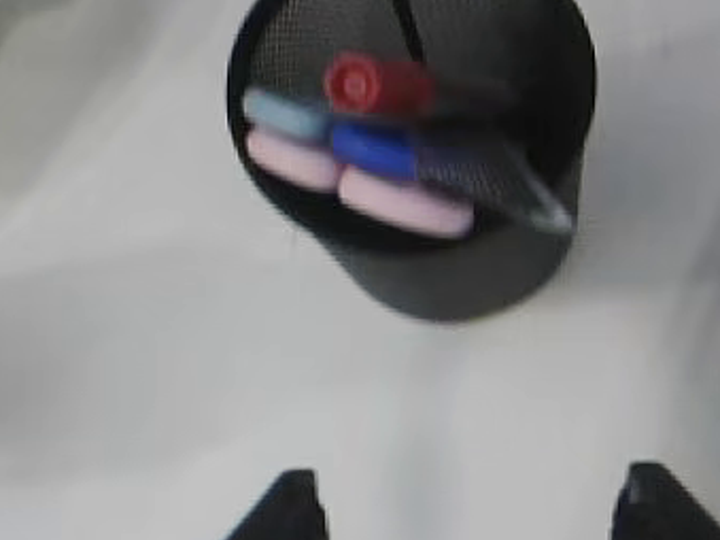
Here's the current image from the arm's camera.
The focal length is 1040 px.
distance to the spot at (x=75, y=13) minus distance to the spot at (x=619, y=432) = 7 cm
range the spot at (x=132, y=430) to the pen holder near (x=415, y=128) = 16 cm
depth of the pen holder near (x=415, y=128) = 22 cm
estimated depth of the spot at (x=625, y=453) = 30 cm
